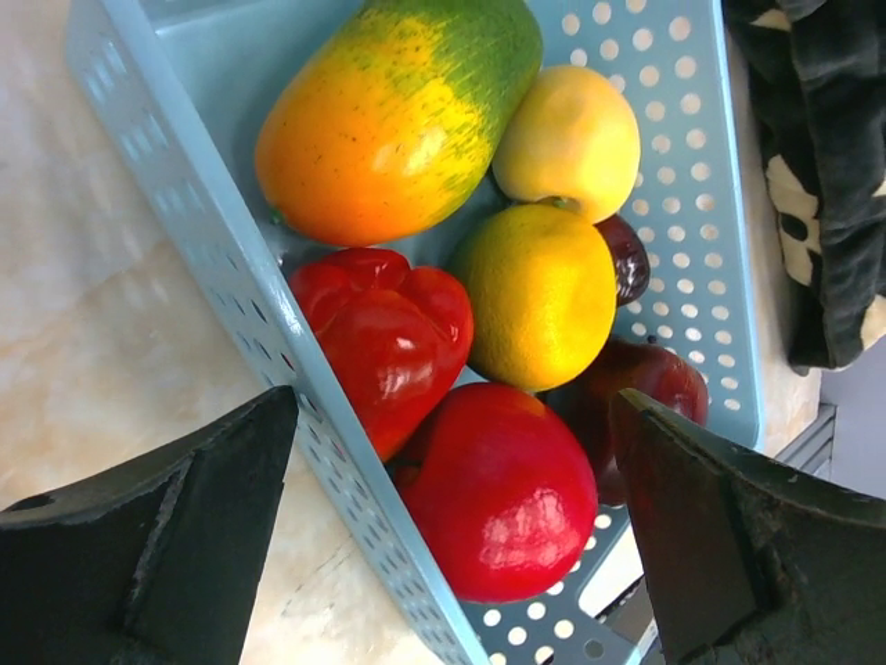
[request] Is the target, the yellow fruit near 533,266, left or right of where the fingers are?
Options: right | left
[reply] right
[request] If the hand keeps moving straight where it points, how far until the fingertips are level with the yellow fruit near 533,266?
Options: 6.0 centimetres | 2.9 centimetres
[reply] 6.0 centimetres
